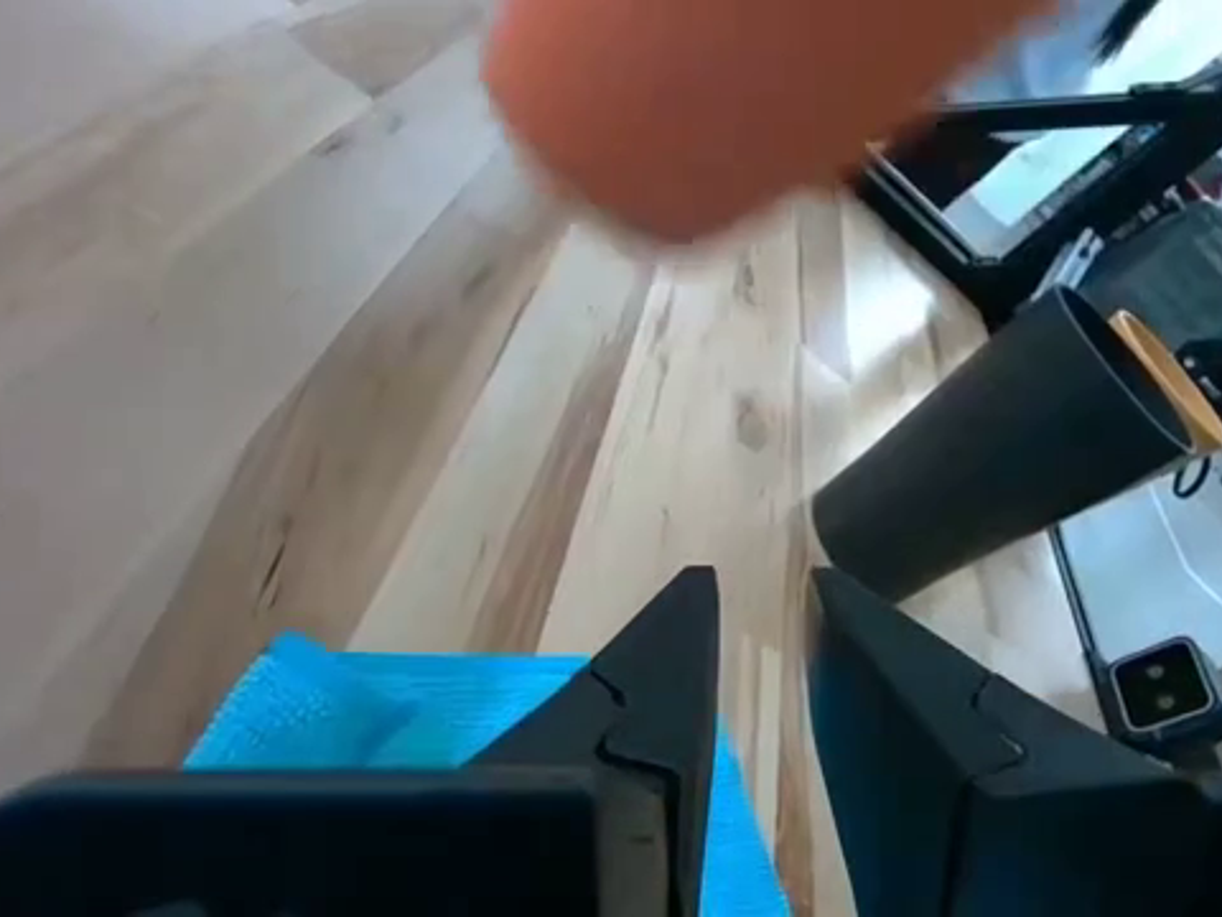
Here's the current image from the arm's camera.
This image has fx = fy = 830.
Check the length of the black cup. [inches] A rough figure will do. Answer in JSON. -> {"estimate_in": 6}
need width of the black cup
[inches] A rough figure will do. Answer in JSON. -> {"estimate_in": 3}
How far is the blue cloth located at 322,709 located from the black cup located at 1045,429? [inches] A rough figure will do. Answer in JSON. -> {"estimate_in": 9}
